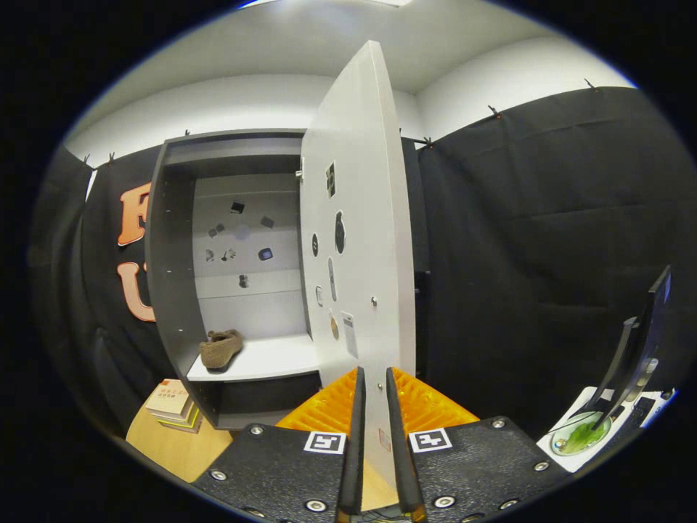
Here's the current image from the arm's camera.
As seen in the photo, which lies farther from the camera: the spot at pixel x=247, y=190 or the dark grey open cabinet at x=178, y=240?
Of the spot at pixel x=247, y=190 and the dark grey open cabinet at x=178, y=240, the one with the larger depth is the spot at pixel x=247, y=190.
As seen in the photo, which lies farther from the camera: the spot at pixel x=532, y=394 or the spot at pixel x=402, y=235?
Of the spot at pixel x=532, y=394 and the spot at pixel x=402, y=235, the one with the larger depth is the spot at pixel x=532, y=394.
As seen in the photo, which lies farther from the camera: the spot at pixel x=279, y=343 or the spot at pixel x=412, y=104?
Of the spot at pixel x=279, y=343 and the spot at pixel x=412, y=104, the one with the larger depth is the spot at pixel x=412, y=104.
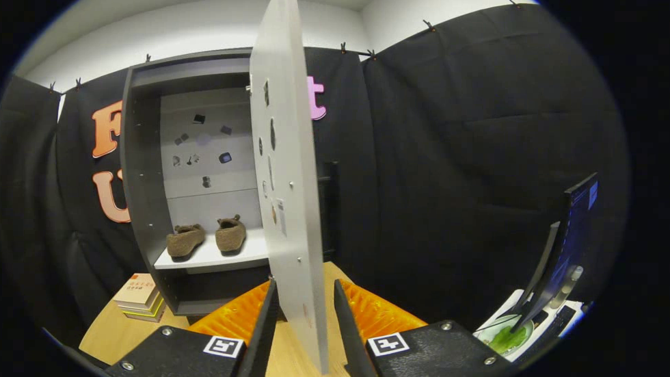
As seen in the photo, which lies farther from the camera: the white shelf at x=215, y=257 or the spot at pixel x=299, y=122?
Of the white shelf at x=215, y=257 and the spot at pixel x=299, y=122, the one with the larger depth is the white shelf at x=215, y=257.
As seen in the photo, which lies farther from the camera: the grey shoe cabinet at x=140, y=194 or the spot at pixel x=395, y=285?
Of the grey shoe cabinet at x=140, y=194 and the spot at pixel x=395, y=285, the one with the larger depth is the spot at pixel x=395, y=285.
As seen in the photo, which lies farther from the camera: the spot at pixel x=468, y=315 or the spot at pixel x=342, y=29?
Of the spot at pixel x=468, y=315 and the spot at pixel x=342, y=29, the one with the larger depth is the spot at pixel x=342, y=29.
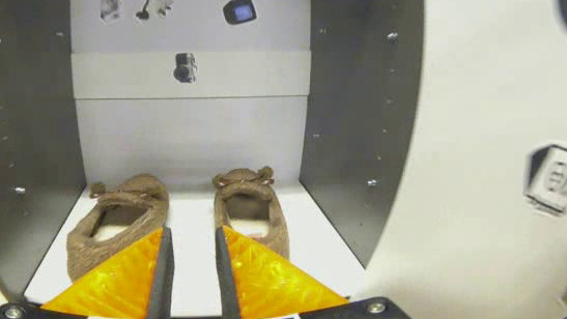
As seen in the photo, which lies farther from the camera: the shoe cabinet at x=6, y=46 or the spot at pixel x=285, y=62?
Of the shoe cabinet at x=6, y=46 and the spot at pixel x=285, y=62, the one with the larger depth is the spot at pixel x=285, y=62.
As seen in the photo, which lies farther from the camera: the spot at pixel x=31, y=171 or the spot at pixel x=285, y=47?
Of the spot at pixel x=31, y=171 and the spot at pixel x=285, y=47, the one with the larger depth is the spot at pixel x=285, y=47.
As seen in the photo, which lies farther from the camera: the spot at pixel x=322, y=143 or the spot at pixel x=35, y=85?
Of the spot at pixel x=322, y=143 and the spot at pixel x=35, y=85, the one with the larger depth is the spot at pixel x=322, y=143.
